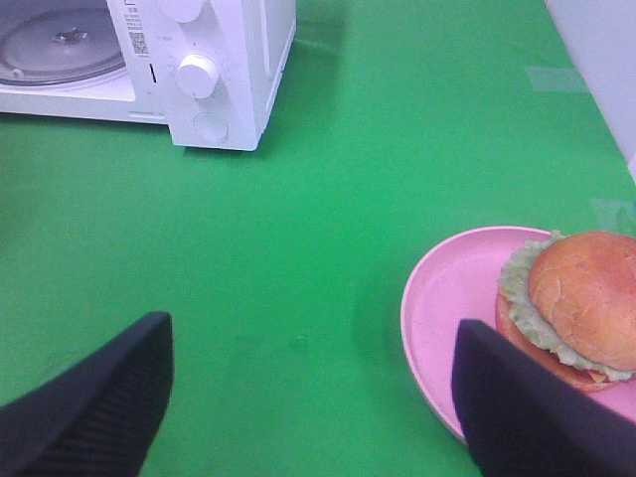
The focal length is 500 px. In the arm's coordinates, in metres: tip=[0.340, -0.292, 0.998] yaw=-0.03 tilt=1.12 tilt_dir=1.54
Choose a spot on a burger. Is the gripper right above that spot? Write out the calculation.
Burger: at (581, 303)
Where the gripper would land: below the picture
Error right in the picture ~ 0.177 m
Error up in the picture ~ 0.123 m
Picture right, in the arm's axes = (cos(yaw), sin(yaw)) = (cos(-0.03), sin(-0.03)) = (1.000, -0.030)
Picture up, in the arm's axes = (-sin(yaw), cos(yaw)) = (0.030, 1.000)
Move = error right * picture right + error up * picture up = 0.177 * (1.000, -0.030) + 0.123 * (0.030, 1.000) = (0.181, 0.118) m
Goal = tip + move = (0.340, -0.292) + (0.181, 0.118) = (0.521, -0.174) m
Length of the move = sqrt(0.181**2 + 0.118**2) = 0.216 m
Lined up (within 0.02 m)? 0.216 >= 0.02, so no
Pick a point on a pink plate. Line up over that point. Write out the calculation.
Pink plate: at (447, 299)
Where the gripper would land: below the picture
Error right in the picture ~ 0.116 m
Error up in the picture ~ 0.178 m
Picture right, in the arm's axes = (cos(yaw), sin(yaw)) = (cos(-0.03), sin(-0.03)) = (1.000, -0.030)
Picture up, in the arm's axes = (-sin(yaw), cos(yaw)) = (0.030, 1.000)
Move = error right * picture right + error up * picture up = 0.116 * (1.000, -0.030) + 0.178 * (0.030, 1.000) = (0.121, 0.175) m
Goal = tip + move = (0.340, -0.292) + (0.121, 0.175) = (0.461, -0.117) m
Length of the move = sqrt(0.121**2 + 0.175**2) = 0.213 m
Already lined up (within 0.02 m)? 0.213 >= 0.02, so no
